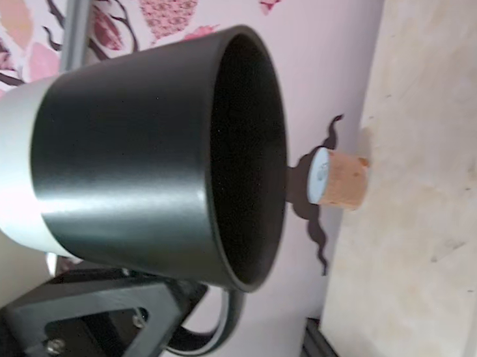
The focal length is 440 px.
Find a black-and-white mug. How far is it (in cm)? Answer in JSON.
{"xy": [148, 155], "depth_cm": 13.3}
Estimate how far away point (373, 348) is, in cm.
50.5
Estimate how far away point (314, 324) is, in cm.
72.5
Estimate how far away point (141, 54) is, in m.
0.151
